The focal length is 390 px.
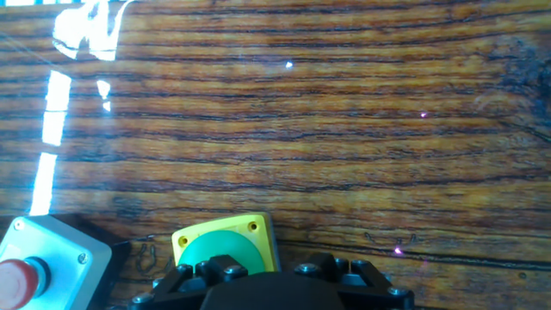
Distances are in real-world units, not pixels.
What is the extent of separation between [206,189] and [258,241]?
97mm

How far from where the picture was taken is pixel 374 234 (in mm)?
340

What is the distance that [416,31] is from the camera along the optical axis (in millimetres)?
359

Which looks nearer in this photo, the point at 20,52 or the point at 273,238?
the point at 273,238

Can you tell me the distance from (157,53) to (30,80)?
130mm

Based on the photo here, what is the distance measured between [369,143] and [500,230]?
13.1 centimetres

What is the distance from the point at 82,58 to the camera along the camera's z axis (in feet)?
1.26

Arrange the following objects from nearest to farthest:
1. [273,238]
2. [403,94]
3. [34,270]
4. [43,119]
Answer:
[34,270] → [273,238] → [403,94] → [43,119]

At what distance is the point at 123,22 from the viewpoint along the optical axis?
38.4 centimetres

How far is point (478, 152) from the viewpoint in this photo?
341 millimetres

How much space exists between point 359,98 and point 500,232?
0.17 metres

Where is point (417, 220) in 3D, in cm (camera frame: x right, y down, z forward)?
(12.1, 5.9, 33.8)

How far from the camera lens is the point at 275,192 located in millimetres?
352

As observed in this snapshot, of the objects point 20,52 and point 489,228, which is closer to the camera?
point 489,228

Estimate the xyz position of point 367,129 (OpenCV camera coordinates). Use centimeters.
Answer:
(8.1, -2.0, 35.2)

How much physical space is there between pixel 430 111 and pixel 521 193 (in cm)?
10.3

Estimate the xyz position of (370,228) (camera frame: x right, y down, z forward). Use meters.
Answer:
(0.081, 0.068, 0.341)

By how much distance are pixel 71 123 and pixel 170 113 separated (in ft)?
0.32

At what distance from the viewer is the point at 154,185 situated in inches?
14.25

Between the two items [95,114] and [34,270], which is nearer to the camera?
[34,270]

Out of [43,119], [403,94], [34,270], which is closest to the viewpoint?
[34,270]

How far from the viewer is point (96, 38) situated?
1.261 ft

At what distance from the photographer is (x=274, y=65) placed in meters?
0.37
